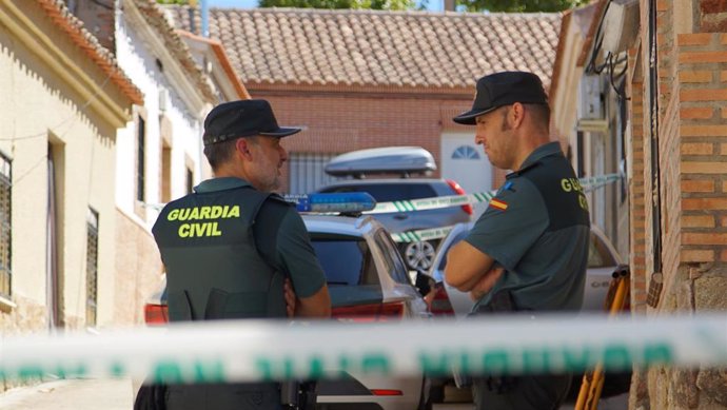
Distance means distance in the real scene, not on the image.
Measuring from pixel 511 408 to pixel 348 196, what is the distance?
629 inches

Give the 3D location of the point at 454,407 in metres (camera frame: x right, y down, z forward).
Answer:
(0.75, 1.68, 26.86)

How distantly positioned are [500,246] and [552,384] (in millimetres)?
518

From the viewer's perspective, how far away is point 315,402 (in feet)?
34.4

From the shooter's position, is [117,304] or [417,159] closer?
[117,304]

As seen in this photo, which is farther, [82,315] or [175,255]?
[82,315]

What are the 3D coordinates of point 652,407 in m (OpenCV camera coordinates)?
(1.70, 1.19, 19.08)

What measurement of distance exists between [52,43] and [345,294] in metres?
16.4

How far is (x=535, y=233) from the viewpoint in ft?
34.3

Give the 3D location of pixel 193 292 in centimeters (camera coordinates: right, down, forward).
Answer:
(-55, 28, 1042)

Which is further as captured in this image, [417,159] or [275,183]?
[417,159]

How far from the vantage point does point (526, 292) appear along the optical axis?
411 inches

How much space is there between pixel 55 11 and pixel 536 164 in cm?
2484

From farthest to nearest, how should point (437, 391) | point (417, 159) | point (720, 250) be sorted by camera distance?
1. point (417, 159)
2. point (437, 391)
3. point (720, 250)

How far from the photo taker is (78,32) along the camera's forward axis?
123 ft

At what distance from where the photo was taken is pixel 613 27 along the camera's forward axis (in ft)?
85.5

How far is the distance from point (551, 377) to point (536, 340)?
5.44m

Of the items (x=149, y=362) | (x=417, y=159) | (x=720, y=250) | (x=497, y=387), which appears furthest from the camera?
(x=417, y=159)

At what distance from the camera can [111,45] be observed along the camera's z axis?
153ft

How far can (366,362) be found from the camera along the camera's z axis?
192 inches

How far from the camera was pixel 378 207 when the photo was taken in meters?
49.2

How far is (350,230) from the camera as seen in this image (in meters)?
20.7

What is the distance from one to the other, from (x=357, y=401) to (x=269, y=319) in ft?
29.0
